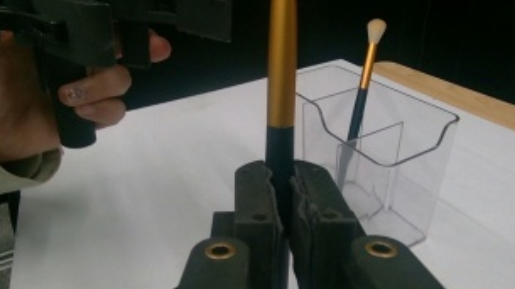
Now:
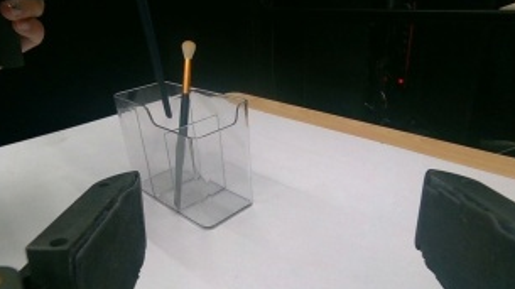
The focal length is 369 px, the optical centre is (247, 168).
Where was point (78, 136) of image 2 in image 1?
[219, 104]
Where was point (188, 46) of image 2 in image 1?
[376, 26]
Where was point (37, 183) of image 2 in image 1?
[180, 159]
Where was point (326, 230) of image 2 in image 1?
out of view
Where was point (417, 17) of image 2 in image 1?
out of view
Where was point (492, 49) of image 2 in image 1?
out of view
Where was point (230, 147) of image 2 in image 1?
[422, 177]
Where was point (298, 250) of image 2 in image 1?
out of view
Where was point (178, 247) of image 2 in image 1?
hidden
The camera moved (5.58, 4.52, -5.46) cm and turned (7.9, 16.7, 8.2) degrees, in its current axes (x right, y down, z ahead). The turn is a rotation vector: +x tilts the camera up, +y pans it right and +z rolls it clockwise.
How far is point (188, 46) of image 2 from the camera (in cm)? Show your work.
In image 1: (376, 26)
Lens distortion: small
Corrected for the turn = (376, 26) rotated by (-7.9, -16.7, -8.2) degrees = (245, 79)
Disparity in x = 245 - 188 = 57 px
Pixels from centre = 245 - 247 = -2 px
Depth = (focal length · move right - pixels from centre · move ahead) / disparity = (369 · 5.58 - (-2) · (-5.46)) / 57 = (2059.02 - 10.92) / 57 = 2048.1 / 57 = 35.9 cm
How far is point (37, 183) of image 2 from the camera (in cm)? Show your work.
In image 1: (180, 159)
Lens distortion: small
Corrected for the turn = (180, 159) rotated by (-7.9, -16.7, -8.2) degrees = (61, 231)
Disparity in y = 231 - 183 = 48 px
Pixels from centre = 231 - 168 = 63 px
Depth = (focal length · move down - pixels from centre · move ahead) / disparity = (369 · 4.52 - 63 · (-5.46)) / 48 = (1667.88 - (-343.98)) / 48 = 2011.86 / 48 = 41.9 cm
